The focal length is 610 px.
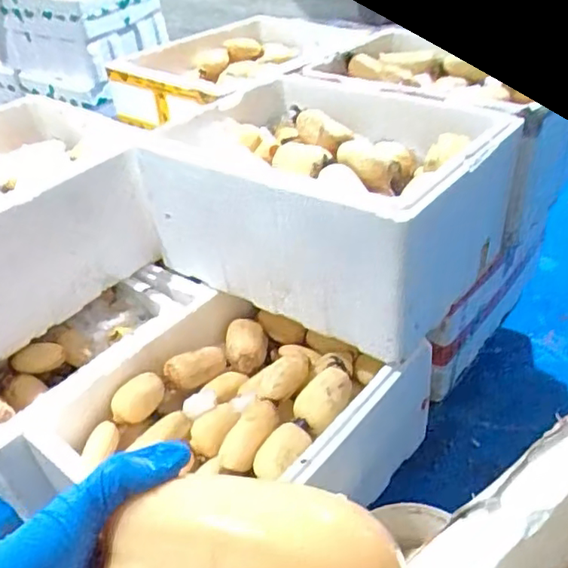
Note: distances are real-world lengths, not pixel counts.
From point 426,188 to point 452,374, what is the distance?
0.567 metres

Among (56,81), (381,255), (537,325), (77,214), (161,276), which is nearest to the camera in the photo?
(381,255)

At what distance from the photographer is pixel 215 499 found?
0.276 metres

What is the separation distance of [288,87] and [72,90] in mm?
1525

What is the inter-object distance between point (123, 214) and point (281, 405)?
1.698ft

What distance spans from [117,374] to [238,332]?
0.869 feet

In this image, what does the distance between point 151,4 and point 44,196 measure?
166.5cm

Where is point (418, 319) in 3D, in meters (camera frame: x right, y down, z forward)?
(0.228, 0.059, 1.033)

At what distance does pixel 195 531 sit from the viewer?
0.259 meters

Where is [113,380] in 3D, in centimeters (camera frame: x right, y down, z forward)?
(-32.3, 18.2, 115.3)

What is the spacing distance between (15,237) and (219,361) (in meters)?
0.458

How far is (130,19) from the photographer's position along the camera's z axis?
2.422 m

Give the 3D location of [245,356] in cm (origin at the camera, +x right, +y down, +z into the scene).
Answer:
(-7.5, 14.3, 119.7)

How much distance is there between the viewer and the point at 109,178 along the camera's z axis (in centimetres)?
119.3

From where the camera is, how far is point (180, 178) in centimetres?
114.9

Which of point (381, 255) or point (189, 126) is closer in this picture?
point (381, 255)

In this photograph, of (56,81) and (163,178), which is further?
(56,81)

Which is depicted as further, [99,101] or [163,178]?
[99,101]

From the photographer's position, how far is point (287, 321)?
3.861ft

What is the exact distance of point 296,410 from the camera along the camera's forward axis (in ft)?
3.462

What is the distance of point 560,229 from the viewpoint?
1.904 metres

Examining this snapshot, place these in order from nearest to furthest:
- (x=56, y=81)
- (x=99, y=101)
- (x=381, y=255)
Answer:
1. (x=381, y=255)
2. (x=99, y=101)
3. (x=56, y=81)

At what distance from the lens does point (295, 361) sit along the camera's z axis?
43.67 inches
